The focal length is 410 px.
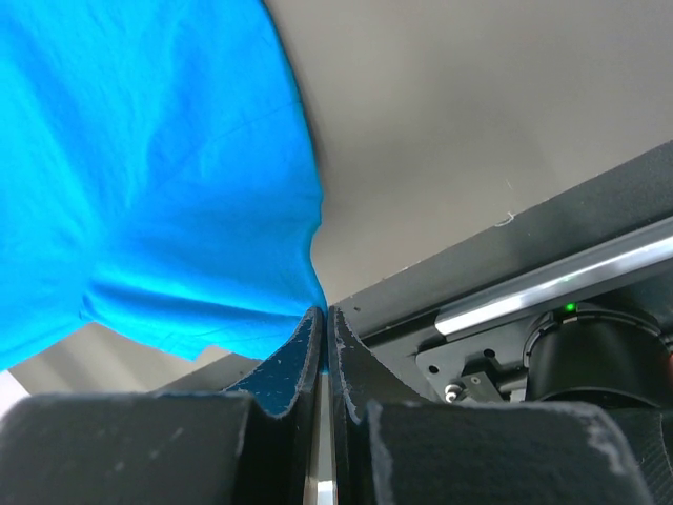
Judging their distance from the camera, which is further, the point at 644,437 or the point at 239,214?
the point at 239,214

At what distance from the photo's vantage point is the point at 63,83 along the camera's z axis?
11.91 inches

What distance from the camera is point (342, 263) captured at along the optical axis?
0.904 ft

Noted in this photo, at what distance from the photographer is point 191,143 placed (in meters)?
0.282

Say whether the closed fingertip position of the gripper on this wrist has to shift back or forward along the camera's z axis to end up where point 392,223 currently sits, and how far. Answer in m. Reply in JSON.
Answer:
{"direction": "forward", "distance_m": 0.095}

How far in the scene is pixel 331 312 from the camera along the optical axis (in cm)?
13.2

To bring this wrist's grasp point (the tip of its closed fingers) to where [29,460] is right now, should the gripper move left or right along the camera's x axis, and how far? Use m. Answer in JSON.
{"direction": "left", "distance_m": 0.019}

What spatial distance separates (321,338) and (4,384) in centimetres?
91.4

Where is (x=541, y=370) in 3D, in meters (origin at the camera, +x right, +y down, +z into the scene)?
(0.090, 0.051, 0.181)

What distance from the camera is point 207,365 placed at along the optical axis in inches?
16.45

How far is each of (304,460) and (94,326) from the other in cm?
51.7

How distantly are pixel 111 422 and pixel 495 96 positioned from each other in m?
0.201

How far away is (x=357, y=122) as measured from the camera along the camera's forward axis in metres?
0.224

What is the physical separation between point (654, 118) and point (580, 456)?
0.191 meters

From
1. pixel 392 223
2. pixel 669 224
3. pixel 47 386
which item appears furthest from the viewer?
pixel 47 386

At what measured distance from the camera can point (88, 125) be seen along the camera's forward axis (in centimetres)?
31.3

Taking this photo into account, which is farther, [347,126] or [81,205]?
[81,205]

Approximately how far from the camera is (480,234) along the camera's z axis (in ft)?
0.737

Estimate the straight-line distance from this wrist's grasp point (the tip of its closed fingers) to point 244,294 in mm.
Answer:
147

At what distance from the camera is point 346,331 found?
114mm

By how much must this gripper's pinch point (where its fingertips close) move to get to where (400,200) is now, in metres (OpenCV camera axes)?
(0.040, -0.052, 0.086)

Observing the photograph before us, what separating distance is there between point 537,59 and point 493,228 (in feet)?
0.273

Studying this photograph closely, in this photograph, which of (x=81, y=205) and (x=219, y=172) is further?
(x=81, y=205)

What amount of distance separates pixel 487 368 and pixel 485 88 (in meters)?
0.160

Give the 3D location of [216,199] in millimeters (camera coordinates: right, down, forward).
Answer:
(-84, -39, 286)

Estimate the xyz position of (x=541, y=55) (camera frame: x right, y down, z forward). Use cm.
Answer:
(8.7, -8.6, 17.4)

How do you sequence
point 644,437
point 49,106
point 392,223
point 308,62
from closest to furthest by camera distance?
point 644,437 < point 308,62 < point 392,223 < point 49,106
